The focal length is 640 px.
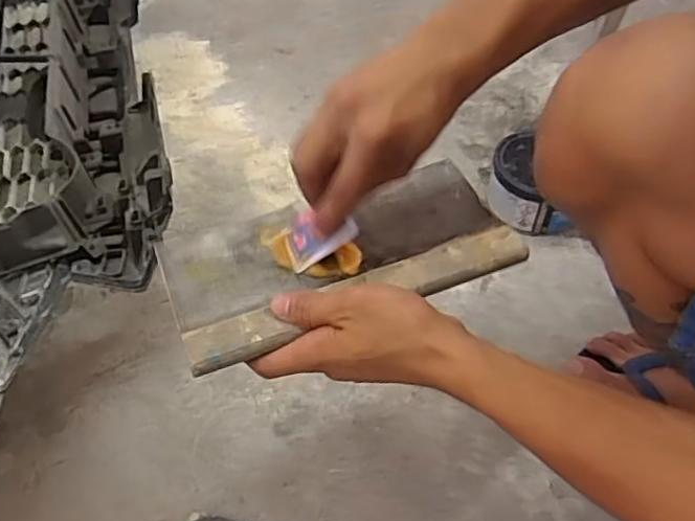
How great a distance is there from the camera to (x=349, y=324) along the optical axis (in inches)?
15.14

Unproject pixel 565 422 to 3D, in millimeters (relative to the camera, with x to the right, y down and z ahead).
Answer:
(121, 89, 357)

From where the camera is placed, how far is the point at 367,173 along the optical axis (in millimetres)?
403

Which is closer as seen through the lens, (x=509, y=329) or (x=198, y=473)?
(x=198, y=473)

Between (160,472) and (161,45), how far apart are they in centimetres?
78.0

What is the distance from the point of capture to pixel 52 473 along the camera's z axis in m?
0.62

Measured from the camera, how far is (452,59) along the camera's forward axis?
408 millimetres

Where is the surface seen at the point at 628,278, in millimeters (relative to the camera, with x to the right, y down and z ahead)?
(169, 11, 389)

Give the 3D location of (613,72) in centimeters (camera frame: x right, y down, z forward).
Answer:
(13.3, -9.4, 32.3)

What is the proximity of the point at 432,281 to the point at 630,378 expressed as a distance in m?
0.31

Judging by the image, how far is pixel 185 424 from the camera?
0.66 metres

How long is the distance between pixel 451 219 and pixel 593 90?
0.18 m

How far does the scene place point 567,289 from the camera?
0.76 meters

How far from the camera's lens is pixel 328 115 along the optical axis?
396mm

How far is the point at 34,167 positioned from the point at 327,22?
0.60 meters

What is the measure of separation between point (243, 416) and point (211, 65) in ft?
2.15

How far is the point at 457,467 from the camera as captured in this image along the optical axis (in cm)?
62.0

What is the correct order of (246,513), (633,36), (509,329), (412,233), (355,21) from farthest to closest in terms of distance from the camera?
(355,21)
(509,329)
(246,513)
(412,233)
(633,36)

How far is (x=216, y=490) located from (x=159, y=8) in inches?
37.21

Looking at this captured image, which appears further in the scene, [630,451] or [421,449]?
[421,449]

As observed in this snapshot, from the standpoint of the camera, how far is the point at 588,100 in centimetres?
32.4

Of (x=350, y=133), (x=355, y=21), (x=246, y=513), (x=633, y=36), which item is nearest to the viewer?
(x=633, y=36)

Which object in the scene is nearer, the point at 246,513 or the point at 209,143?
the point at 246,513
